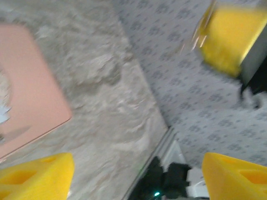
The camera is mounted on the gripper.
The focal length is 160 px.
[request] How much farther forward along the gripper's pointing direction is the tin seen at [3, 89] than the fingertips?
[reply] about 5.3 inches
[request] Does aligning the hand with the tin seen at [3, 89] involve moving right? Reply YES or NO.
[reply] NO
